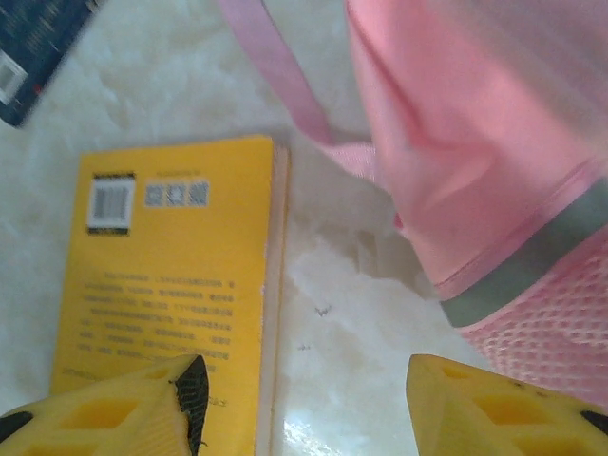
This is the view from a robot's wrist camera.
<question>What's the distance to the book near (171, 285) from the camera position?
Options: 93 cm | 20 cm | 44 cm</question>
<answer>20 cm</answer>
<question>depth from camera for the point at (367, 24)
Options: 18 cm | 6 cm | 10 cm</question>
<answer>10 cm</answer>
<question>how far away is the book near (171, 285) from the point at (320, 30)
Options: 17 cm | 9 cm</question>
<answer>17 cm</answer>
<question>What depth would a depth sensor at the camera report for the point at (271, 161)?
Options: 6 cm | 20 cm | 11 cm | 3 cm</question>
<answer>20 cm</answer>
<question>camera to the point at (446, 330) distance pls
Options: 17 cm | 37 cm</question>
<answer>17 cm</answer>
